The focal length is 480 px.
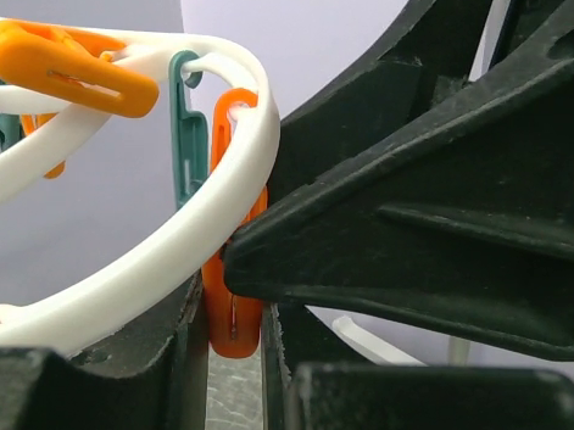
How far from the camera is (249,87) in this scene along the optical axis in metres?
0.124

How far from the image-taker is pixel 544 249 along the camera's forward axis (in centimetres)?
10.1

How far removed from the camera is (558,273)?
110 mm

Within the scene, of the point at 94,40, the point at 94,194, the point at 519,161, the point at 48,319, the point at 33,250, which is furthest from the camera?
the point at 94,194

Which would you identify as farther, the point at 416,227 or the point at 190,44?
the point at 190,44

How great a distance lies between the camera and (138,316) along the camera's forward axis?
0.313 ft

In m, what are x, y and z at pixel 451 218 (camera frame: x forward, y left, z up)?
(0.101, -0.034, -0.001)

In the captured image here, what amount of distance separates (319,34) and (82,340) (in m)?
0.549

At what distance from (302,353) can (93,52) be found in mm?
113

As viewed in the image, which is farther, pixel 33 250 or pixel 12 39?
pixel 33 250

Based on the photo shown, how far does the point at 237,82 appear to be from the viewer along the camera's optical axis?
12.8cm

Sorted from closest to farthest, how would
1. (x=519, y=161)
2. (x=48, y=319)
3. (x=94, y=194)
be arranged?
(x=48, y=319) < (x=519, y=161) < (x=94, y=194)

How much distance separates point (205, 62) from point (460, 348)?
0.512 m

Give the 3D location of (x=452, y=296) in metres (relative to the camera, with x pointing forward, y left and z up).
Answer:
(0.111, -0.038, -0.019)

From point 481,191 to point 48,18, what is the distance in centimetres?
53.3

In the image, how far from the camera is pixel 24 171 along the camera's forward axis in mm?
129

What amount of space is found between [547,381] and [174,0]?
27.55 inches

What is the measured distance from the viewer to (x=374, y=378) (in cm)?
3.4

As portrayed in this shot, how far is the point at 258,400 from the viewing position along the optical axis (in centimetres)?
60.7

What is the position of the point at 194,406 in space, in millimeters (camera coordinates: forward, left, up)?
(91, 18, -37)

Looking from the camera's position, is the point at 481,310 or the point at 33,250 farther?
the point at 33,250

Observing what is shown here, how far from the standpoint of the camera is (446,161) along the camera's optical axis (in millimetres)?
98

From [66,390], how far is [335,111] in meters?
0.115
